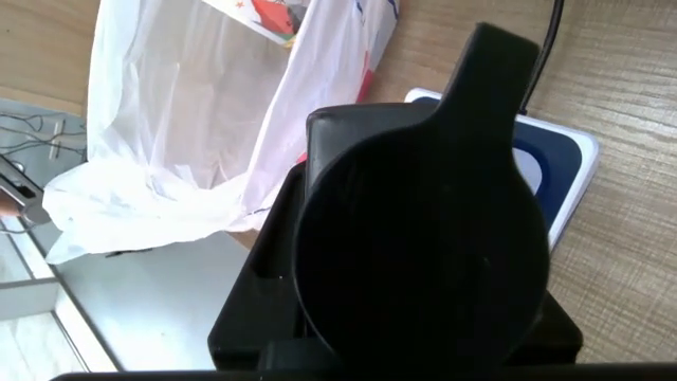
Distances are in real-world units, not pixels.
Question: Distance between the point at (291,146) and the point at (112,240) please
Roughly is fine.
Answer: Approximately 0.14 meters

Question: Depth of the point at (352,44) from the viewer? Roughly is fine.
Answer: Approximately 0.23 meters

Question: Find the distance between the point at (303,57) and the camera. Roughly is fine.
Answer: Approximately 0.21 meters

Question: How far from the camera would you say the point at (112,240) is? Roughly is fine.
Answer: Approximately 0.23 meters

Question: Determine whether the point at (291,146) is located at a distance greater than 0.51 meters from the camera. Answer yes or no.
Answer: No

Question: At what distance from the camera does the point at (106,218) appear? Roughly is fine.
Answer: Approximately 0.24 meters

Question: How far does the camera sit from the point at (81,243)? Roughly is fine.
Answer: Approximately 0.23 meters

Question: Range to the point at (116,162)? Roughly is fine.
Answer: Approximately 0.33 meters

